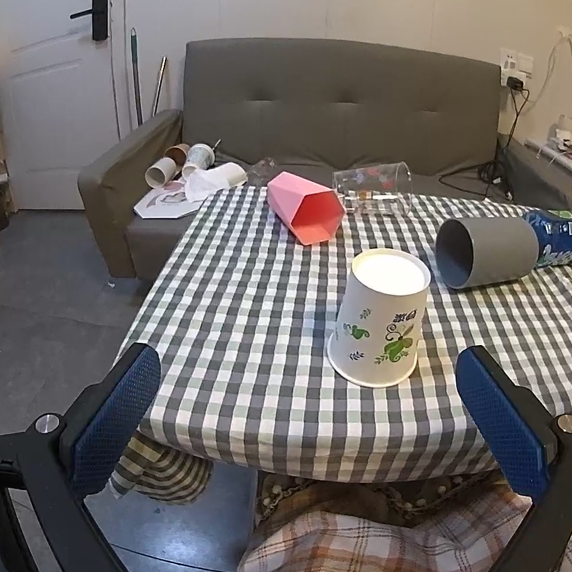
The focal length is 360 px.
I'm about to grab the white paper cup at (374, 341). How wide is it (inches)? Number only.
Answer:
2.2
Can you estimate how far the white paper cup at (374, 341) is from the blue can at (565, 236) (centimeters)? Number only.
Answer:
30.6
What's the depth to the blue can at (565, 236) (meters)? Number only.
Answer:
0.355
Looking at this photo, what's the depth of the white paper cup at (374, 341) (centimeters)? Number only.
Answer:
23.0
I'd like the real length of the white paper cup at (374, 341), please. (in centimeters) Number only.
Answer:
10.1
